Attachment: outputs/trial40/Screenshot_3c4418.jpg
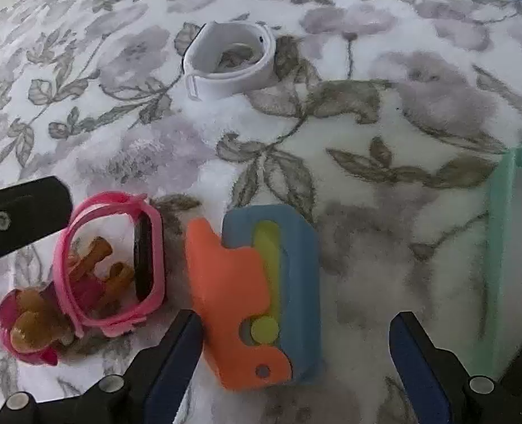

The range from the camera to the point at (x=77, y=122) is twenty-one centimetres.
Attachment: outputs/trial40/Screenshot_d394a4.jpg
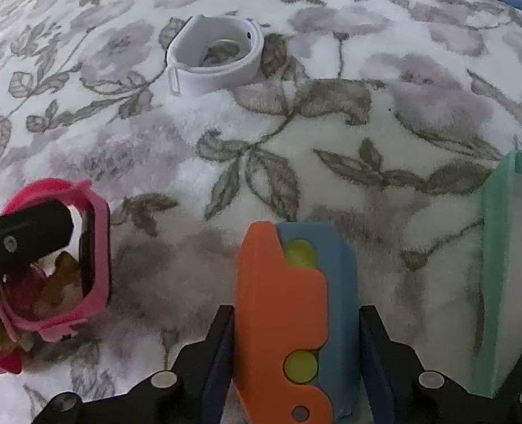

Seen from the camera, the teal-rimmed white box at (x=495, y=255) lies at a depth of ten centimetres.
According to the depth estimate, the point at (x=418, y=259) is thirteen centimetres from the camera.
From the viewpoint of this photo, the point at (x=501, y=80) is sixteen centimetres away.
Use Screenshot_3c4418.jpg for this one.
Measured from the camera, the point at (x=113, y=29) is twenty-six centimetres away.
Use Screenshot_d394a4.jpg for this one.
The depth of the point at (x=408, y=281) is twelve centimetres.
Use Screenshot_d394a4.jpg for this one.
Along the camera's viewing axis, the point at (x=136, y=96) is nineteen centimetres out.
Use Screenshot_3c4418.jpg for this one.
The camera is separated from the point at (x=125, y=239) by seventeen centimetres.
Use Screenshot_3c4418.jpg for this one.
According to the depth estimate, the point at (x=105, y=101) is twenty-one centimetres from the camera.
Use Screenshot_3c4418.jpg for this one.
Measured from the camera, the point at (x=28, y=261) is seventeen centimetres away.
